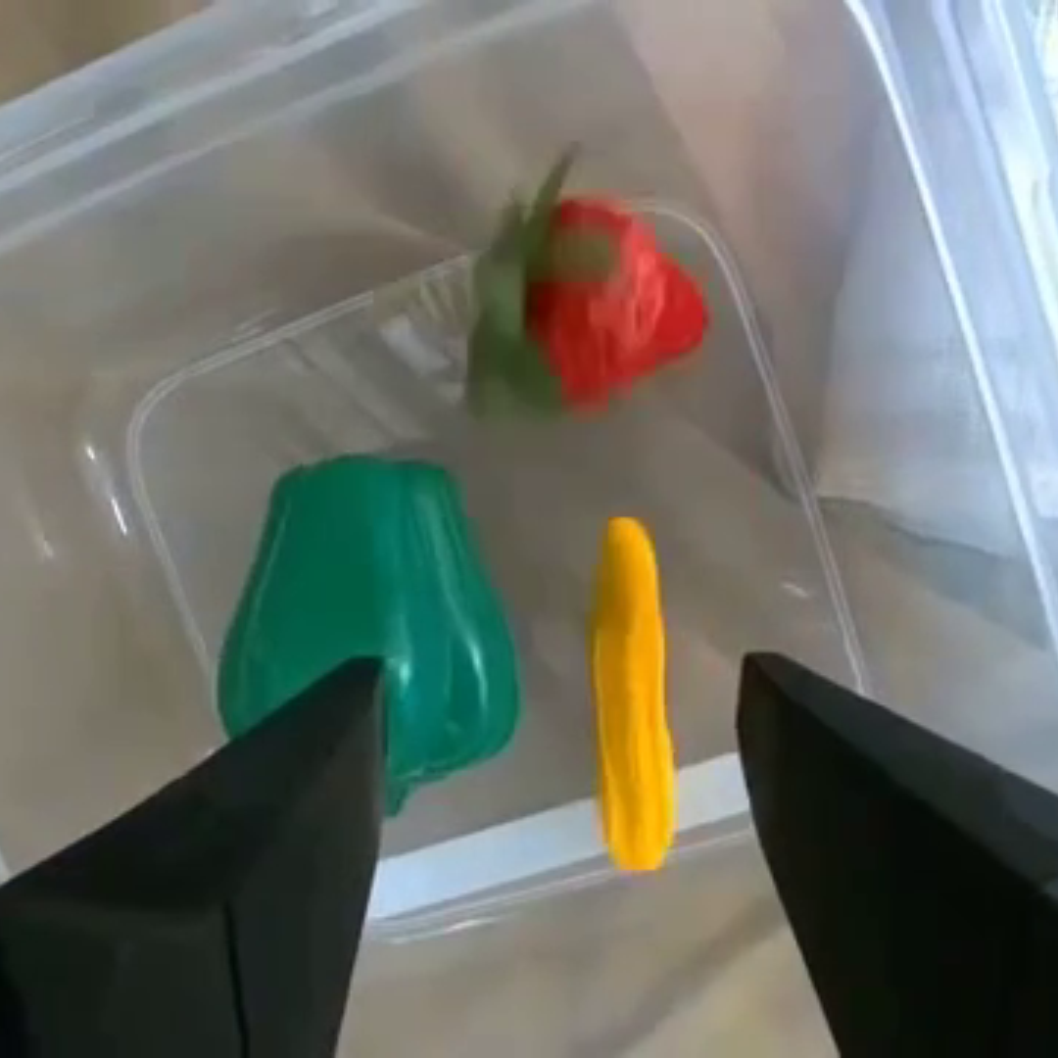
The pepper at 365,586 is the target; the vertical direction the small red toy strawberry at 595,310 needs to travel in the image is down.
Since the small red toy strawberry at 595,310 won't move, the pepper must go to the right in the image to meet it.
